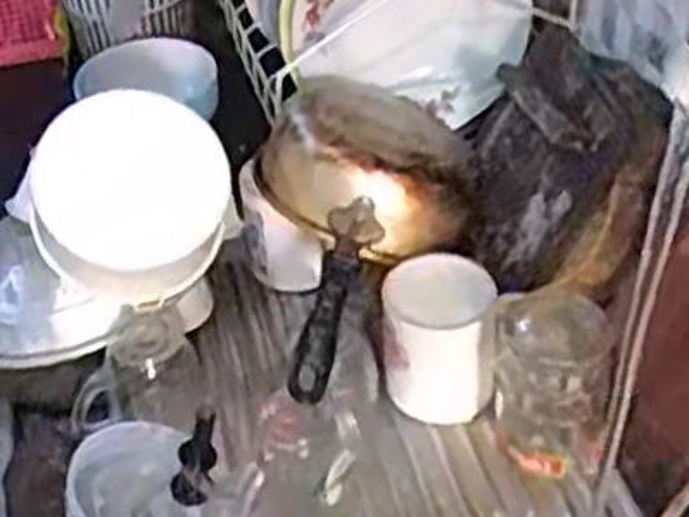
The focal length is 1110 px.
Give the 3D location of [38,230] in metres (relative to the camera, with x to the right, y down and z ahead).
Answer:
(-0.249, -0.022, 0.884)

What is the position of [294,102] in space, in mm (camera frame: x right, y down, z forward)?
(-41, -128, 911)

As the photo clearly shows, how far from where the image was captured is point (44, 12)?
1.258 metres

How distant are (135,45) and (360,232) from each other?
47.6 cm

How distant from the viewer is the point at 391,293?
0.848 meters

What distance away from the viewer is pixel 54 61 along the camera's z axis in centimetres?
133.4

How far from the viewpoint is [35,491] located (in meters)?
0.772

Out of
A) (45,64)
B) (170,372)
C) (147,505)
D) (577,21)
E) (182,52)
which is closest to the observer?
(147,505)

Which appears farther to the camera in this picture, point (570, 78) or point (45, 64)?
point (45, 64)

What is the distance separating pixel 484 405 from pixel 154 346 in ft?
0.823

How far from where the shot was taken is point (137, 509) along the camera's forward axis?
785 mm

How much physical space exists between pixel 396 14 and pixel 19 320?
0.425m

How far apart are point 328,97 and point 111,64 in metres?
0.374

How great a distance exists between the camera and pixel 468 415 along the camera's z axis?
0.864 metres

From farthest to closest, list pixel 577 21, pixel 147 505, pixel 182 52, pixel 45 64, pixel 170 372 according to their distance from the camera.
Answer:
pixel 45 64, pixel 182 52, pixel 577 21, pixel 170 372, pixel 147 505

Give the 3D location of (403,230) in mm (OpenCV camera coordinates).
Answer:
(44, -22, 870)

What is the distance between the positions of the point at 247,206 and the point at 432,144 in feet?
0.557

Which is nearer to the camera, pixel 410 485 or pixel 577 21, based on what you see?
pixel 410 485

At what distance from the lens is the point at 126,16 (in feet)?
4.021

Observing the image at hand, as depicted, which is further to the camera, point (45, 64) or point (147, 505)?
point (45, 64)

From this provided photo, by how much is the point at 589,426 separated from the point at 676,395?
5.8 cm

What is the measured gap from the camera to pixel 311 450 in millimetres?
747

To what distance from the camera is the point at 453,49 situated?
1.022 meters
